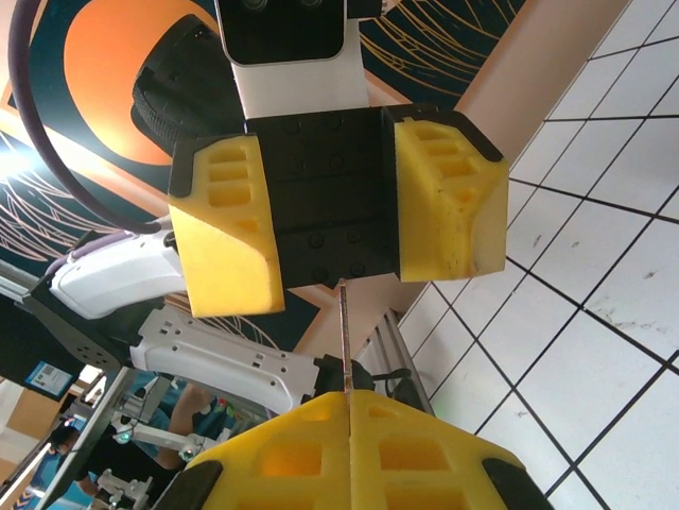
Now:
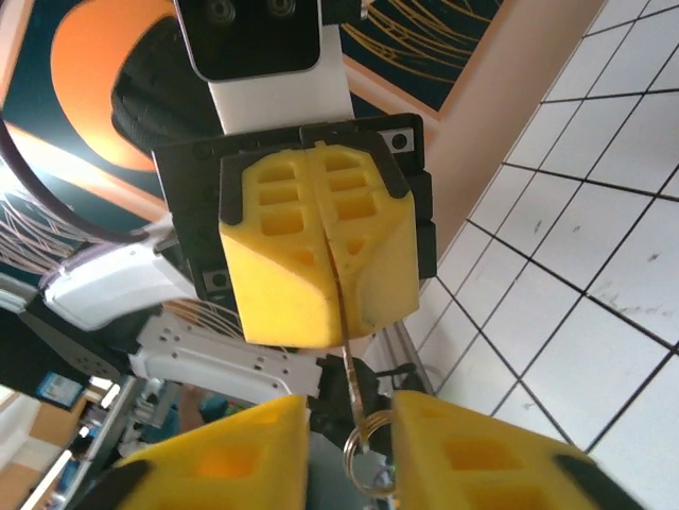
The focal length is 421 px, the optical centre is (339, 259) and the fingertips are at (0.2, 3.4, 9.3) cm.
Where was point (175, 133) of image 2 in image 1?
[194, 127]
